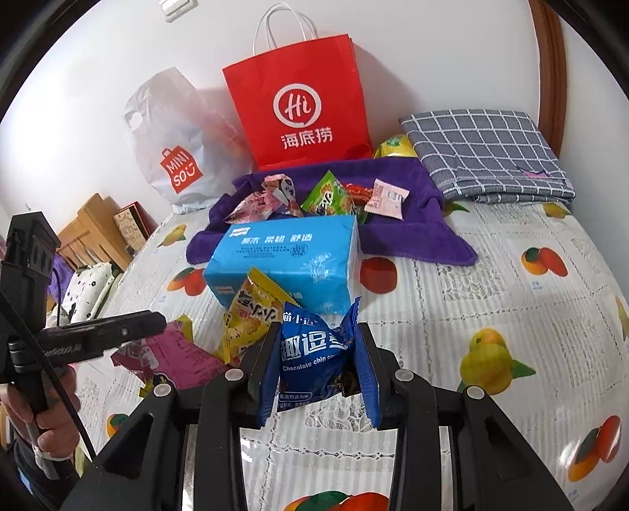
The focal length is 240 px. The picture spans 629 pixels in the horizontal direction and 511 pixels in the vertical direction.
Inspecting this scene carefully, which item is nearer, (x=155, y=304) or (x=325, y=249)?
(x=325, y=249)

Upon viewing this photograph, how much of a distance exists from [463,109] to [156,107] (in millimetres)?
613

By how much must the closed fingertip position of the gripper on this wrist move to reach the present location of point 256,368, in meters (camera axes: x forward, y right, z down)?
(-0.048, -0.024, 0.001)

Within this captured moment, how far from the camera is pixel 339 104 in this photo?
33.6 cm

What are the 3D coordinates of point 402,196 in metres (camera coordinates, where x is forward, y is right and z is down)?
(0.326, 0.120, -0.102)

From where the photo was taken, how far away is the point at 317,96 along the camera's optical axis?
329mm

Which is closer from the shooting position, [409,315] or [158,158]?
[409,315]

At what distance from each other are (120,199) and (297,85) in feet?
2.624

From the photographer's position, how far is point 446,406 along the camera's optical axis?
0.063m

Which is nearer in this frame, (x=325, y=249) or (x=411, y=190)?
(x=325, y=249)

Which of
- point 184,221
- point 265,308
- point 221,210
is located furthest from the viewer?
point 184,221

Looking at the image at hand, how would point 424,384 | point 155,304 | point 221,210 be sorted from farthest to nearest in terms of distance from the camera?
point 221,210 > point 155,304 > point 424,384

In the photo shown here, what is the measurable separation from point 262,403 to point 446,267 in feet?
0.784

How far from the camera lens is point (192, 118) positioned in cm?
34.3

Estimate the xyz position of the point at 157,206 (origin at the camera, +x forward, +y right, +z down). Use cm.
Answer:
(68.5, -55.8, -20.9)

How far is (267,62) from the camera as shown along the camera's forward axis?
0.288 meters

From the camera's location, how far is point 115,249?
70.5 centimetres

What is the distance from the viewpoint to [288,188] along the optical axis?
13.72 inches

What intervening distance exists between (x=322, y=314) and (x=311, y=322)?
124mm

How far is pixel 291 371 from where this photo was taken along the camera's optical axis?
3.93 inches

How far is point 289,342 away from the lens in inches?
4.14

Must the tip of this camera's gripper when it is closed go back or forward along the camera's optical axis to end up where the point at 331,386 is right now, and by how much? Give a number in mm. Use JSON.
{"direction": "back", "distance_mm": 22}

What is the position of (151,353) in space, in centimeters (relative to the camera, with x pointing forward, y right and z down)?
(14.9, -13.2, 6.8)

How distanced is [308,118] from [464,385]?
0.431 meters

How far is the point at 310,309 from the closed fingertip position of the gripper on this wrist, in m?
0.107

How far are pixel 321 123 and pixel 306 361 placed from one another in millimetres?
393

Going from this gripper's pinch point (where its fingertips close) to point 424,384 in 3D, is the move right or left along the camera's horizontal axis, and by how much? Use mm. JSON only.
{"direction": "right", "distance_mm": 35}
